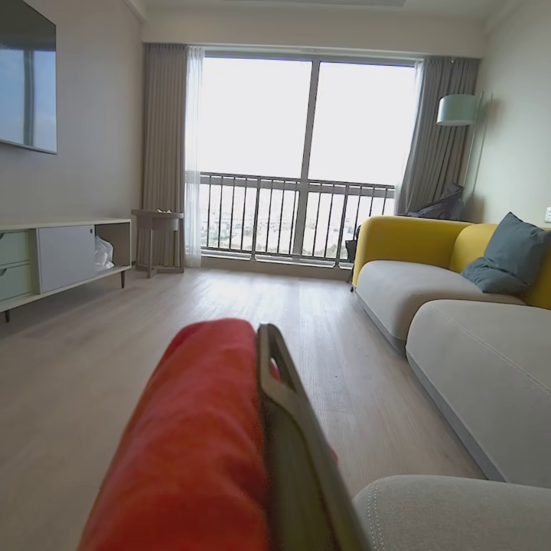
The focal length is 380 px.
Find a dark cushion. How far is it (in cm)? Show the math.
Position in the image: (503, 272)
Endpoints: (486, 292), (537, 227)
Apparent size = √((537 - 486)² + (292 - 227)²) = 83 px
Real size ≈ 34.2 cm
Distance = focal length × real size / apparent size = 380 × 34.2 / 83 = 156.6 cm
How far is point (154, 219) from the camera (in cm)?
302.2
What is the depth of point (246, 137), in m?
3.481
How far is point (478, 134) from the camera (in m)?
2.865
